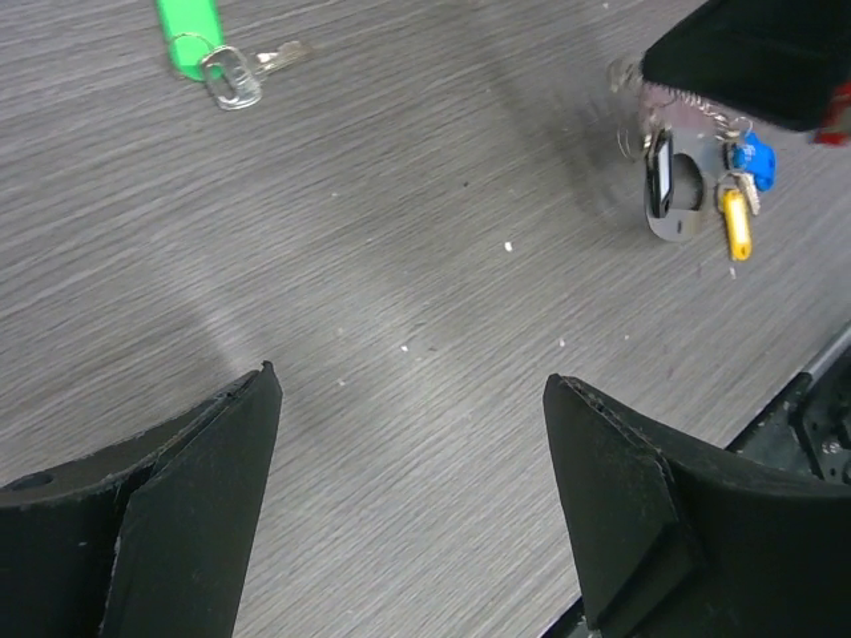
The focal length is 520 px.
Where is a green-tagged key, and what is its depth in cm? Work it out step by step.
Pixel: (193, 33)
Edges: (167, 43), (223, 31)
Apparent size = √((223 − 167)² + (43 − 31)²) = 57 px
Actual size ≈ 2.3 cm
Depth = focal length × actual size ÷ apparent size = 520 × 2.3 ÷ 57 = 21.0 cm
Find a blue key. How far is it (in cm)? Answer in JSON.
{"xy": [751, 156], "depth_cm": 33.8}
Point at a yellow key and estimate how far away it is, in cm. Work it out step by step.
Pixel: (734, 205)
Edges: (730, 189), (745, 260)
Apparent size = √((745 − 730)² + (260 − 189)²) = 73 px
Actual size ≈ 4.9 cm
Depth = focal length × actual size ÷ apparent size = 520 × 4.9 ÷ 73 = 34.9 cm
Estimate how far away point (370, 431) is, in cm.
23.9
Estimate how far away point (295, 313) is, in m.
0.227
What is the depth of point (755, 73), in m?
0.190
